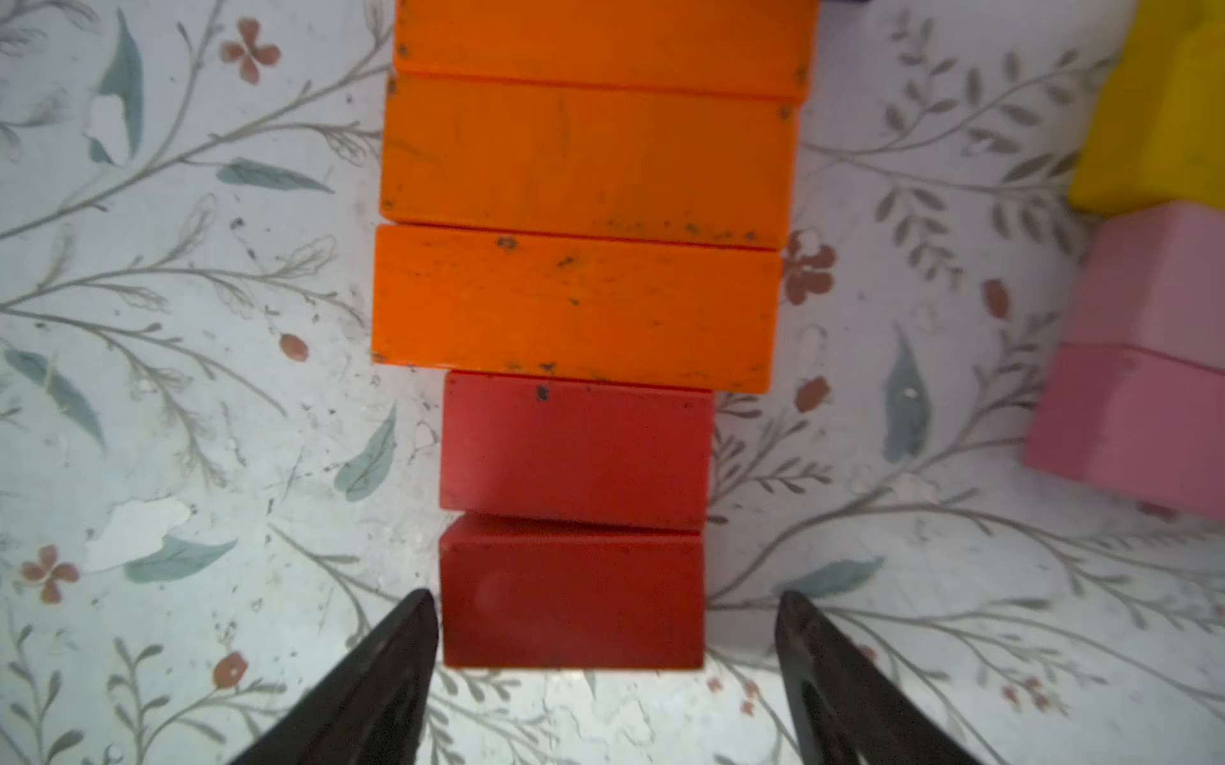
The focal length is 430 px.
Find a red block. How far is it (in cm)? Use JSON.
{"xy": [555, 450], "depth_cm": 9.6}
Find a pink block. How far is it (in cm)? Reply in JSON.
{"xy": [1107, 407], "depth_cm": 9.2}
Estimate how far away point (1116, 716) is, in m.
0.11
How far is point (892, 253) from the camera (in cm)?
10.5
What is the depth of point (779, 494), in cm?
11.0
